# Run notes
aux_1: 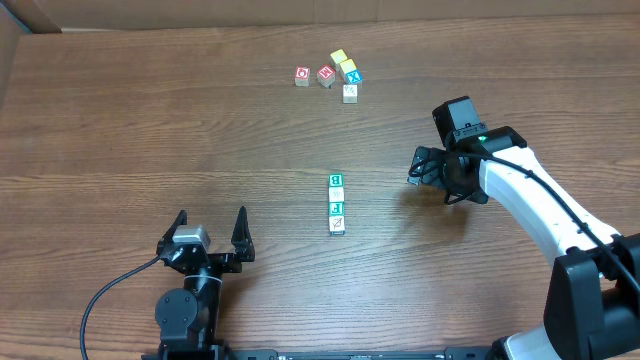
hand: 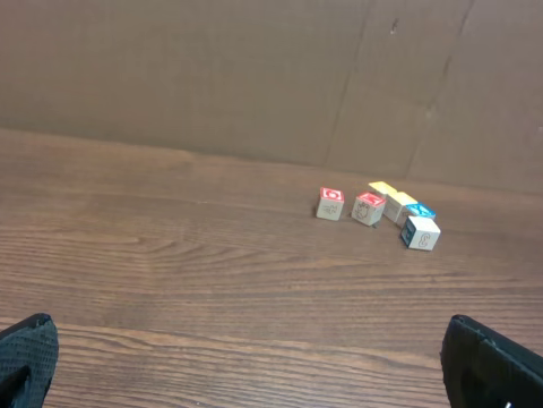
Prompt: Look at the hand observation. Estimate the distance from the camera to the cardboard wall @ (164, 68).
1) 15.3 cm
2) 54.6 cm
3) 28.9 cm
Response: 2)

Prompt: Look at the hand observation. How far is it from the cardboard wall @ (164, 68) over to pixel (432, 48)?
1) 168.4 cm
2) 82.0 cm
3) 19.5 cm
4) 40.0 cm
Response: 4)

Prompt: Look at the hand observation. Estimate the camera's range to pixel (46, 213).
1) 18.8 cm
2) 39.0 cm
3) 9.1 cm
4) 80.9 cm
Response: 2)

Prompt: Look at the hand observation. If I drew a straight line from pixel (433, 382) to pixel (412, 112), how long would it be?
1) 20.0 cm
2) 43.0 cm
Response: 2)

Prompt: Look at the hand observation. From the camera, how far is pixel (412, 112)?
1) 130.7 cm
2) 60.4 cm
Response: 2)

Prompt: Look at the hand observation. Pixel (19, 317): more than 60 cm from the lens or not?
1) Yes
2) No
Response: 2)

